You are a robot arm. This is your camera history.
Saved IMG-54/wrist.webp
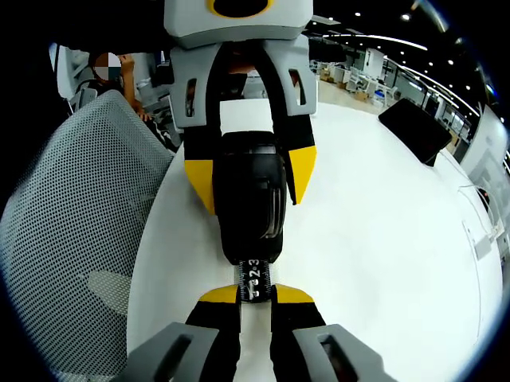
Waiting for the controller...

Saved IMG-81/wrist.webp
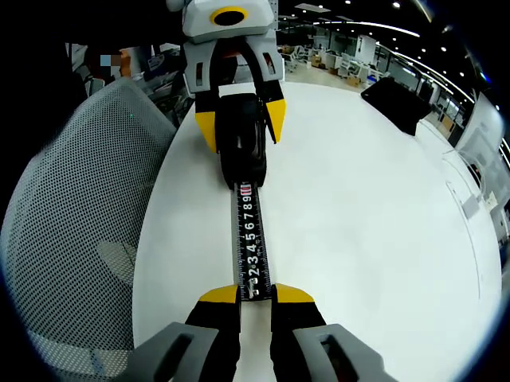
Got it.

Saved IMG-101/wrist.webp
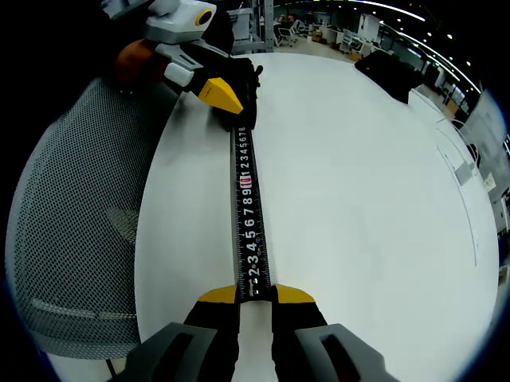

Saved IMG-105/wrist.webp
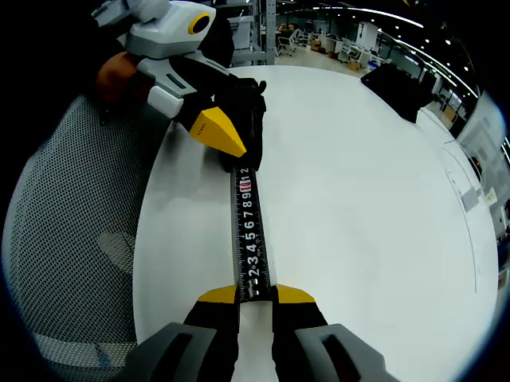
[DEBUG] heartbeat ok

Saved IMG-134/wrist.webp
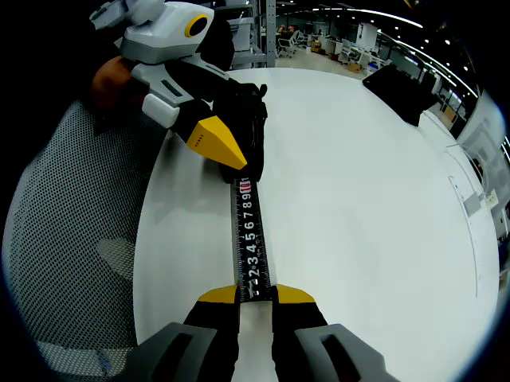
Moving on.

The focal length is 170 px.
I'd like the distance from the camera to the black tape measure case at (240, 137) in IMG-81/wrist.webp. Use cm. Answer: The depth at the black tape measure case at (240, 137) in IMG-81/wrist.webp is 15.1cm.
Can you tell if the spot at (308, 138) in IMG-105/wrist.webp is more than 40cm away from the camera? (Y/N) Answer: N
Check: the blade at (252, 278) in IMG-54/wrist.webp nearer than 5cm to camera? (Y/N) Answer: N
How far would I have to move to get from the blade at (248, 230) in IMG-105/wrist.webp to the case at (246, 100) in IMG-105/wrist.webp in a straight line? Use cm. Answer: Taking depth into account, the blade at (248, 230) in IMG-105/wrist.webp and the case at (246, 100) in IMG-105/wrist.webp are 11.7cm apart.
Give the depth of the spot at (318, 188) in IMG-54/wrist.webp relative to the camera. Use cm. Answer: The spot at (318, 188) in IMG-54/wrist.webp is at a depth of 18.9cm.
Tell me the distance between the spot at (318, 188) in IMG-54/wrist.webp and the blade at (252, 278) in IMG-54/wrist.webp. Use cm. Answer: The spot at (318, 188) in IMG-54/wrist.webp and the blade at (252, 278) in IMG-54/wrist.webp sit about 12.8cm from each other.
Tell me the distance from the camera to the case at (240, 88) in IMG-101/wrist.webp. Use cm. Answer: The range from the camera to the case at (240, 88) in IMG-101/wrist.webp is 16.6cm.
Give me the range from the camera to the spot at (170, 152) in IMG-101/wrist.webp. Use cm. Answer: The spot at (170, 152) in IMG-101/wrist.webp has a depth from the camera of 19.2cm.
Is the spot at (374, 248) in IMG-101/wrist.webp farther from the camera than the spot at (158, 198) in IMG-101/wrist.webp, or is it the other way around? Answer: Of the spot at (374, 248) in IMG-101/wrist.webp and the spot at (158, 198) in IMG-101/wrist.webp, the more remote from the camera is the spot at (158, 198) in IMG-101/wrist.webp.
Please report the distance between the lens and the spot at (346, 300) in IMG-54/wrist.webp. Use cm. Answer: The distance from the camera to the spot at (346, 300) in IMG-54/wrist.webp is 11.3cm.
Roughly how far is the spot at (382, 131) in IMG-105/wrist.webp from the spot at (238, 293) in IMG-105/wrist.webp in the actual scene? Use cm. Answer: The Euclidean distance from the spot at (382, 131) in IMG-105/wrist.webp to the spot at (238, 293) in IMG-105/wrist.webp measures 33.5cm.
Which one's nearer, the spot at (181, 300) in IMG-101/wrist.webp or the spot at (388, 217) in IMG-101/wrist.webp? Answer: Of the spot at (181, 300) in IMG-101/wrist.webp and the spot at (388, 217) in IMG-101/wrist.webp, the lower depth value goes to the spot at (181, 300) in IMG-101/wrist.webp.
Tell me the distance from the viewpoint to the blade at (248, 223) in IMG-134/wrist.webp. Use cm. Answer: Measured from the camera, the blade at (248, 223) in IMG-134/wrist.webp is 13.1cm away.
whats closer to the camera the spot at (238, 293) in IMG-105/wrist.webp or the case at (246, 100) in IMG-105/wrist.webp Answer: Out of the spot at (238, 293) in IMG-105/wrist.webp and the case at (246, 100) in IMG-105/wrist.webp, closest to the camera is the spot at (238, 293) in IMG-105/wrist.webp.
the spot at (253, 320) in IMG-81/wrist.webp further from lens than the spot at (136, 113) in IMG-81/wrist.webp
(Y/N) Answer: N
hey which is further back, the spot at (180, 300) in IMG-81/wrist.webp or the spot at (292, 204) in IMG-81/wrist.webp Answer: Of the spot at (180, 300) in IMG-81/wrist.webp and the spot at (292, 204) in IMG-81/wrist.webp, the more remote from the camera is the spot at (292, 204) in IMG-81/wrist.webp.
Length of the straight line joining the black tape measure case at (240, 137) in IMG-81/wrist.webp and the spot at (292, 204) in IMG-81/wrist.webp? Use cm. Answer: The vector from the black tape measure case at (240, 137) in IMG-81/wrist.webp to the spot at (292, 204) in IMG-81/wrist.webp has a length of 8.5cm.
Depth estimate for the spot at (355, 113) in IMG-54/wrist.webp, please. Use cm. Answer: The spot at (355, 113) in IMG-54/wrist.webp appears at a camera distance of 35.9cm.
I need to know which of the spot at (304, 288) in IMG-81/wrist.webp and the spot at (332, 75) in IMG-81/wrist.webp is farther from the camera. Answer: Between the spot at (304, 288) in IMG-81/wrist.webp and the spot at (332, 75) in IMG-81/wrist.webp, the greater distance from the camera belongs to the spot at (332, 75) in IMG-81/wrist.webp.
